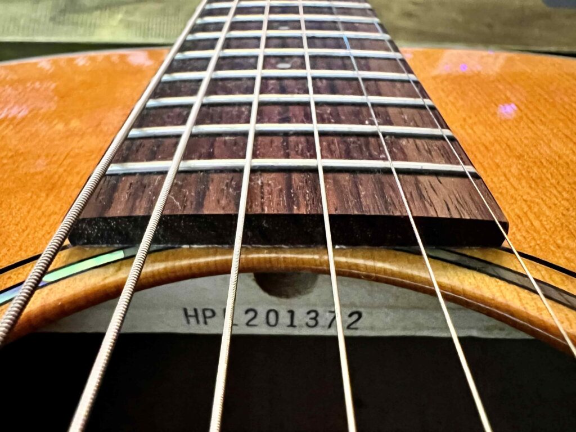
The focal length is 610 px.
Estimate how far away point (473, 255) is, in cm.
8.6
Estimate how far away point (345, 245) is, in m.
0.085
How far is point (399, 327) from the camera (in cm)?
12.1
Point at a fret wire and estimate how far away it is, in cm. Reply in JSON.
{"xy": [293, 164], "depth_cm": 9.1}
